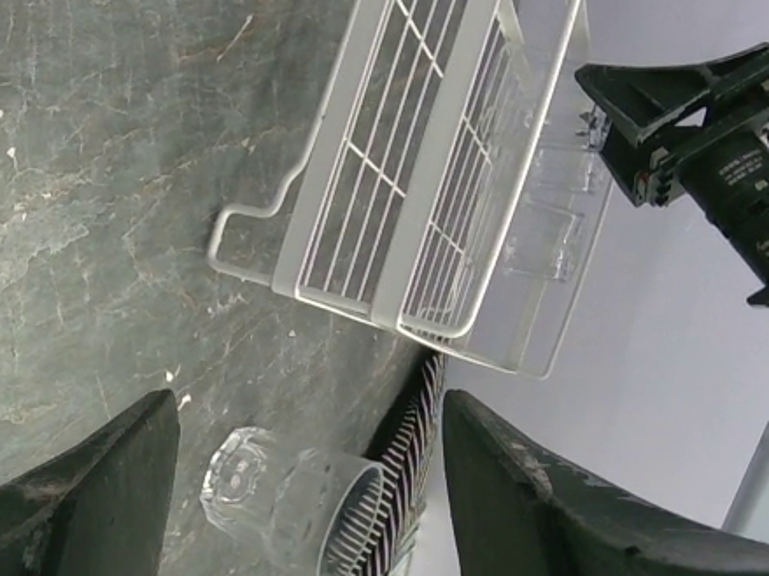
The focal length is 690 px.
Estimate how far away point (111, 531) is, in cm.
9.8
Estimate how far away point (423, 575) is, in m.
1.002
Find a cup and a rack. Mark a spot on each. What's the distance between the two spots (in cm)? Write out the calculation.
Cup: pixel (303, 505), depth: about 38.9 cm
Rack: pixel (514, 186), depth: about 29.5 cm
Gap in the image plane: about 18.9 cm
Depth gap = 38.9 - 29.5 = 9.4 cm
Total distance = sqrt(gap in the image plane^2 + depth gap^2) = sqrt(18.9^2 + 9.4^2) = 21.1 cm
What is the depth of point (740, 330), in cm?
72.4
